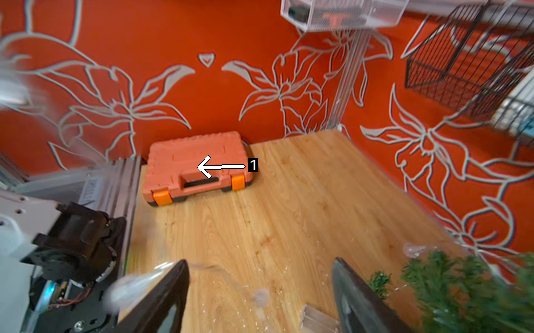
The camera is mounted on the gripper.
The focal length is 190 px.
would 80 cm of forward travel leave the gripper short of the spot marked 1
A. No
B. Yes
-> A
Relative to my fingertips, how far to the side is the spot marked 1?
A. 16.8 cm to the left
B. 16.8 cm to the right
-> A
